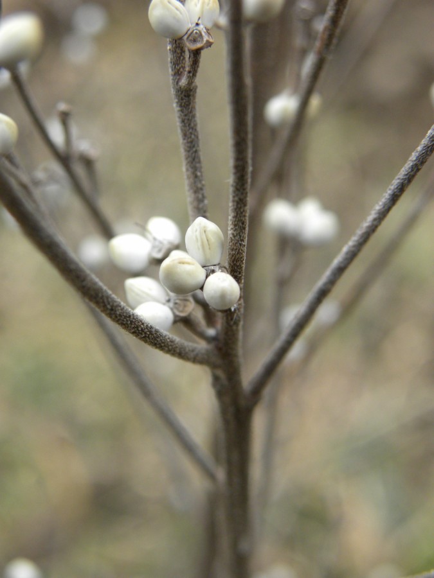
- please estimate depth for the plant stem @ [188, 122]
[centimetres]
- Approximately 5.9 cm.
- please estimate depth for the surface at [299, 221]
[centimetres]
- Approximately 9.8 cm.
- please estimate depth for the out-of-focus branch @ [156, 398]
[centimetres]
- Approximately 8.1 cm.
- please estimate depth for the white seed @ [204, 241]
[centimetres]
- Approximately 5.8 cm.
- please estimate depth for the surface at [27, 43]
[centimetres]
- Approximately 6.4 cm.
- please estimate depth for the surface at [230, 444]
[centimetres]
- Approximately 7.1 cm.
